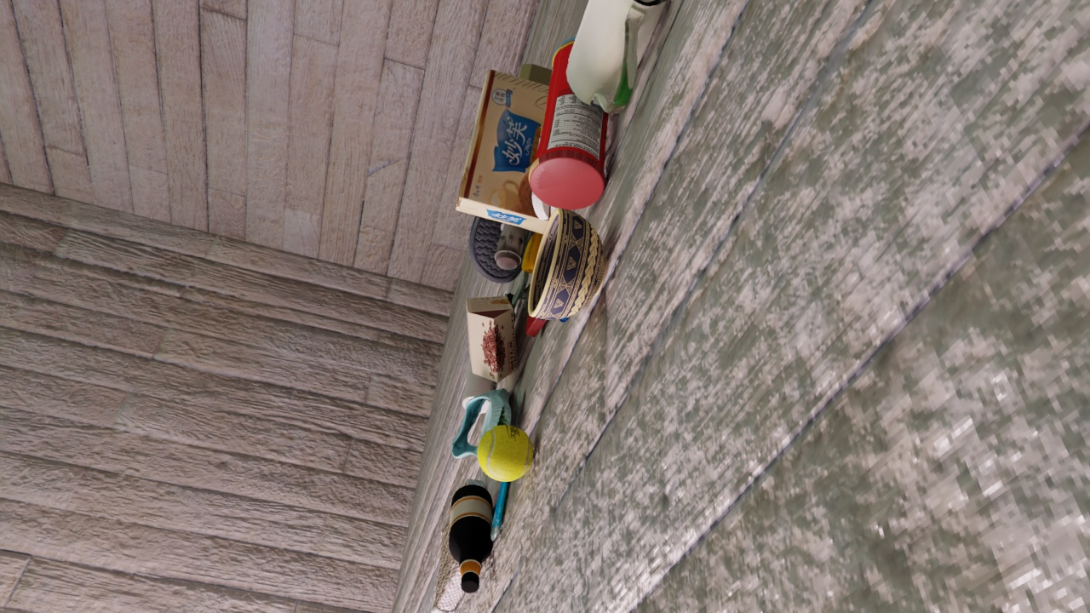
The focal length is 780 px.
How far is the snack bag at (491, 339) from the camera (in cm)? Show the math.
Edge pixels: (489, 296), (495, 382)
Real size parallel to the image plane ≈ 13.5 cm
Size in pixels = sqrt((495 - 489)^2 + (382 - 296)^2) = 86 px
Distance from the camera = focal length * real size / size in pixels = 780 * 13.5 / 86 = 122.4 cm
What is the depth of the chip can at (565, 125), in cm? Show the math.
Edge pixels: (572, 40), (540, 200)
Real size parallel to the image plane ≈ 19.5 cm
Size in pixels = sqrt((572 - 540)^2 + (200 - 40)^2) = 163 px
Distance from the camera = focal length * real size / size in pixels = 780 * 19.5 / 163 = 93.3 cm
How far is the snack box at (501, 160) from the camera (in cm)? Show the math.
Edge pixels: (531, 80), (499, 222)
Real size parallel to the image plane ≈ 21.0 cm
Size in pixels = sqrt((531 - 499)^2 + (222 - 80)^2) = 146 px
Distance from the camera = focal length * real size / size in pixels = 780 * 21.0 / 146 = 112.2 cm
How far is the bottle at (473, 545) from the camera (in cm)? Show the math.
Edge pixels: (471, 484), (469, 593)
Real size parallel to the image plane ≈ 14.5 cm
Size in pixels = sqrt((471 - 469)^2 + (593 - 484)^2) = 109 px
Distance from the camera = focal length * real size / size in pixels = 780 * 14.5 / 109 = 103.8 cm
